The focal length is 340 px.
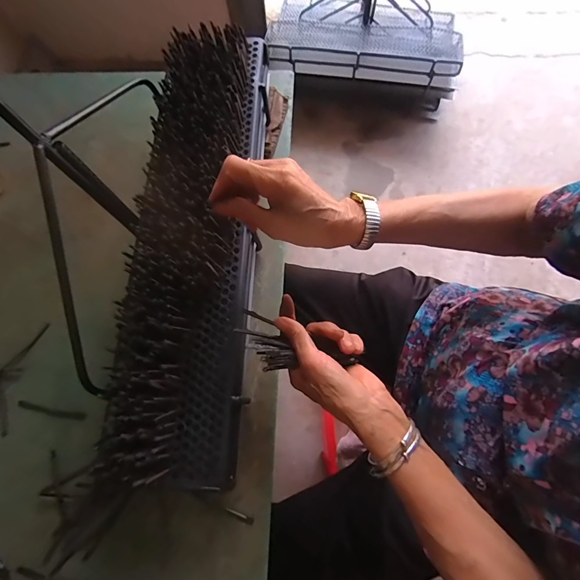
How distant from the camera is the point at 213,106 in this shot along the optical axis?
0.442m

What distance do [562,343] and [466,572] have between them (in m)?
0.201

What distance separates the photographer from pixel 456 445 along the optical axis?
0.373 meters

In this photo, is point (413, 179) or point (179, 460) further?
point (413, 179)

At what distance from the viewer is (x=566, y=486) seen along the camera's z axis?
0.256 meters

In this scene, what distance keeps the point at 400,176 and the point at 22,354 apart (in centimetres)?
120.8

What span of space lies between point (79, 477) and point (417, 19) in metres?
1.585

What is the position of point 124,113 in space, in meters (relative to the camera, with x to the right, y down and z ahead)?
(-0.284, -0.303, 0.592)

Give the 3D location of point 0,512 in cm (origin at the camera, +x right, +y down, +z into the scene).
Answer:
(-36.0, 27.6, 42.8)

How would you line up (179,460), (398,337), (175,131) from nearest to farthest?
(179,460)
(175,131)
(398,337)

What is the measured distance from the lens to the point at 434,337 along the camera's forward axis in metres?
0.481

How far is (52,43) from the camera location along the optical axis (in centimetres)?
147.1

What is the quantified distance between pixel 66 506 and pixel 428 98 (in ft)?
4.987

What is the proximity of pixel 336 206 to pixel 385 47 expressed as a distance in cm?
116.0

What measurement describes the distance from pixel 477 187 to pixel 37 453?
1.407 m

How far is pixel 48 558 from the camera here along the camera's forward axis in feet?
1.365

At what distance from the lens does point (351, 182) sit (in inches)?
48.42

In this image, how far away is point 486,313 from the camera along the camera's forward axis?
420mm

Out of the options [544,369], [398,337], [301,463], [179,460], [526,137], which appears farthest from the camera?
[526,137]

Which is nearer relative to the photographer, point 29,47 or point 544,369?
point 544,369

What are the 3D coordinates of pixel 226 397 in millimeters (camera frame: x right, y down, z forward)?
(-71, 119, 381)

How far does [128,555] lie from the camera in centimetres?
41.0

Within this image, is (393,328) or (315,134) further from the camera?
(315,134)
